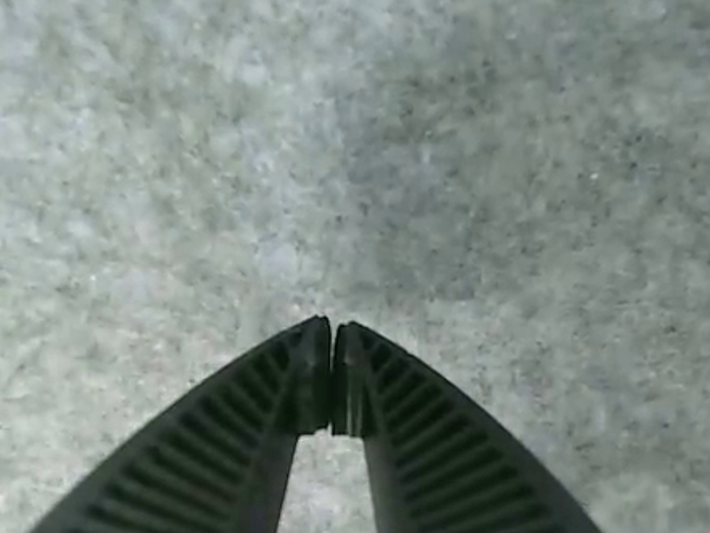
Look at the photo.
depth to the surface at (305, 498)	146 millimeters.
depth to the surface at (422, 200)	124 millimeters.
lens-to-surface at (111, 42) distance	118 millimeters.
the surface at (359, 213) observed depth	125 millimeters.
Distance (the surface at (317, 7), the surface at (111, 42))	34 millimeters.
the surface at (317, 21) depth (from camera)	115 millimeters.
